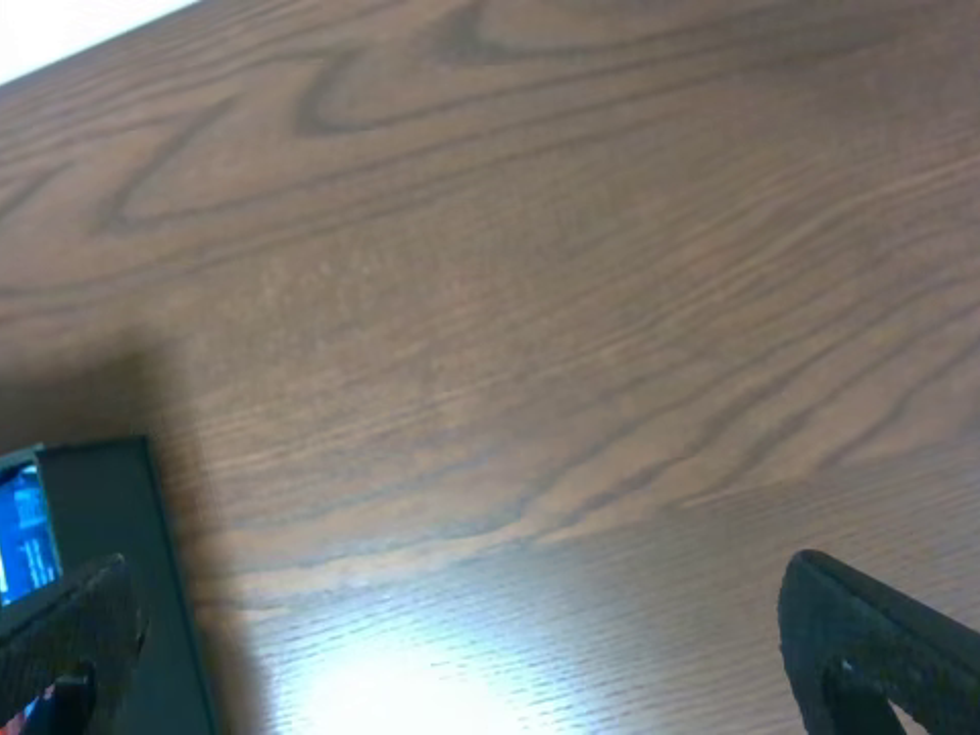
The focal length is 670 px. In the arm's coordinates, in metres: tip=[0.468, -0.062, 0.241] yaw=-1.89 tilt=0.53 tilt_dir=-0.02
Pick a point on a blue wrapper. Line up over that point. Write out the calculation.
Blue wrapper: at (13, 503)
Going straight down, the gripper lands at: (534, 469)
Error right in the image ≈ -0.244 m
Error up in the image ≈ -0.015 m
Image right, in the arm's axes = (cos(yaw), sin(yaw)) = (cos(-1.89), sin(-1.89)) = (-0.314, -0.949)
Image up, in the arm's axes = (-sin(yaw), cos(yaw)) = (0.949, -0.314)
Move = error right × image right + error up × image up = -0.244 × (-0.314, -0.949) + (-0.015) × (0.949, -0.314) = (0.062, 0.236) m
Goal = tip + move = (0.468, -0.062) + (0.062, 0.236) = (0.530, 0.174) m
Distance to move = √(0.062² + 0.236²) = 0.244 m
Lined up to begin with (within 0.02 m)? 0.244 ≥ 0.02, so no
